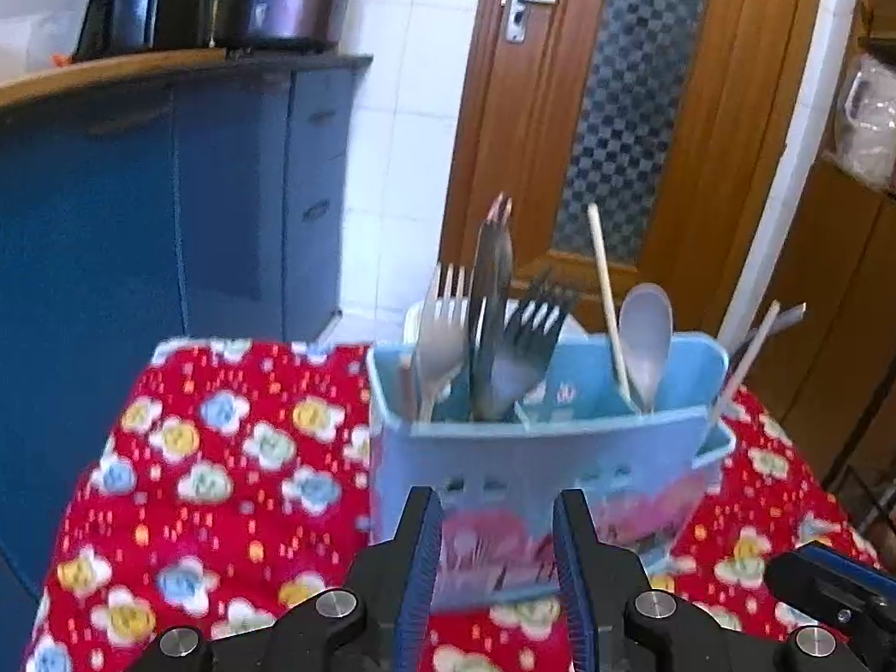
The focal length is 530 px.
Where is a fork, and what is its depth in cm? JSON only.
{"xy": [528, 341], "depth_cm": 24.0}
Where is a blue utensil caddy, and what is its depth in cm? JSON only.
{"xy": [642, 469], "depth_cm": 23.7}
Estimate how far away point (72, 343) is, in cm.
47.0
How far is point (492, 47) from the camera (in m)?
1.15
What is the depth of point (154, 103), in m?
0.50
